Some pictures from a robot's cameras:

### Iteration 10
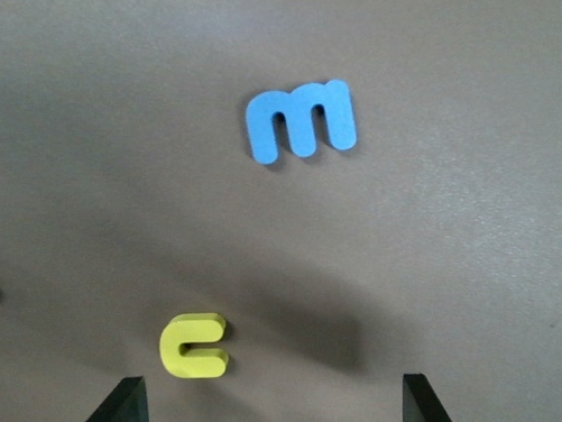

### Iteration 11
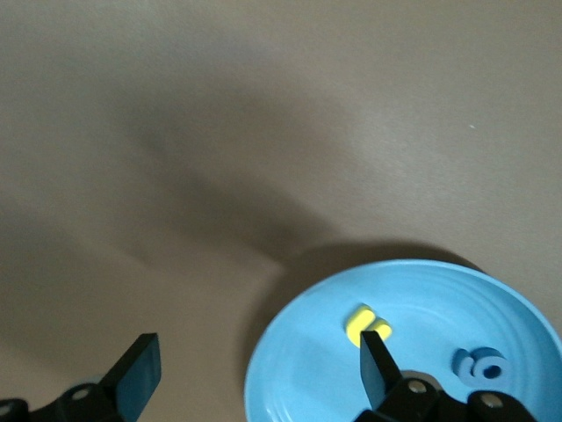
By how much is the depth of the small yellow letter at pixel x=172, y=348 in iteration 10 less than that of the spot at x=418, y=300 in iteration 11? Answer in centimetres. 4.9 centimetres

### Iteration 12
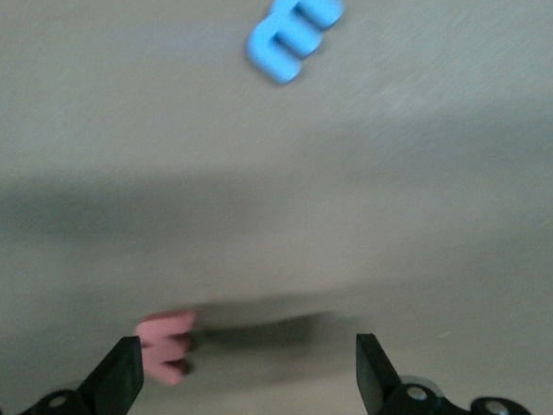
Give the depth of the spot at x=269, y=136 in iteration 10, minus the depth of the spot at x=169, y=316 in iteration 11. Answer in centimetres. -8.4 centimetres

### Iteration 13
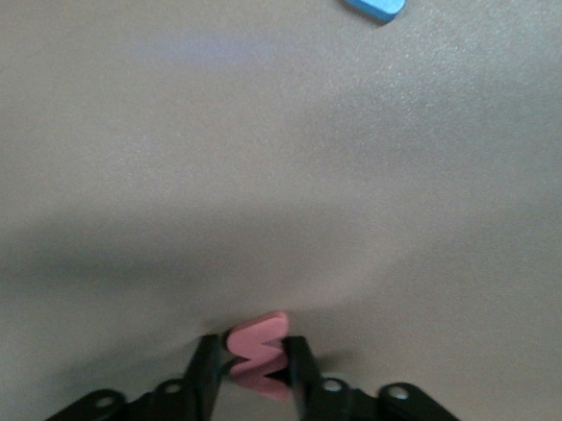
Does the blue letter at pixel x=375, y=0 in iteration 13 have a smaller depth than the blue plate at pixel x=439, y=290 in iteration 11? Yes
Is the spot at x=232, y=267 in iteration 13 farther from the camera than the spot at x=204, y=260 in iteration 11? No
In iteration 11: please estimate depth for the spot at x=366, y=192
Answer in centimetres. About 20.6 centimetres
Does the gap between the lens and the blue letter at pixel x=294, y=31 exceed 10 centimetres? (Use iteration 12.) Yes
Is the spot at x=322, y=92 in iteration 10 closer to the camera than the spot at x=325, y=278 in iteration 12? Yes
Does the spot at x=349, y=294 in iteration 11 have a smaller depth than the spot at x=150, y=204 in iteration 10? No
